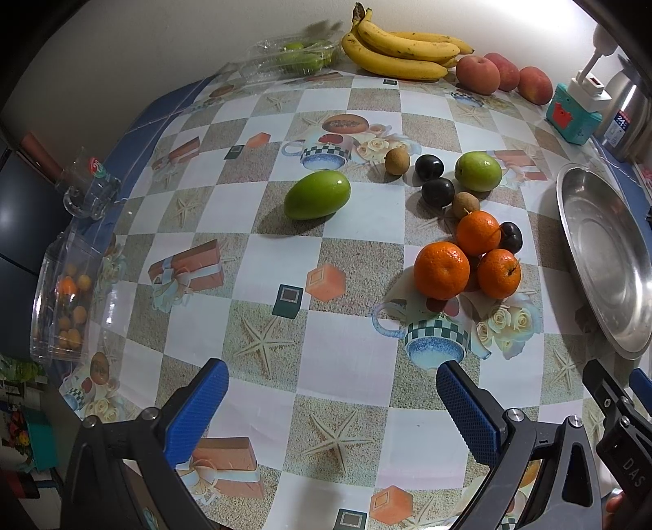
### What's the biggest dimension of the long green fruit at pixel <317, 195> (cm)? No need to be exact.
About 6 cm.

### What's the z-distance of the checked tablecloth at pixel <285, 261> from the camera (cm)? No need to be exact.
About 20 cm.

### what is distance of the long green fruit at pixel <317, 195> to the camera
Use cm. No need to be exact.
About 18 cm.

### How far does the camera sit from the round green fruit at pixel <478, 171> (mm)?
About 173 mm.

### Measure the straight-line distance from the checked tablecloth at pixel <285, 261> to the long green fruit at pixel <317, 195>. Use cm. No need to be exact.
About 6 cm.

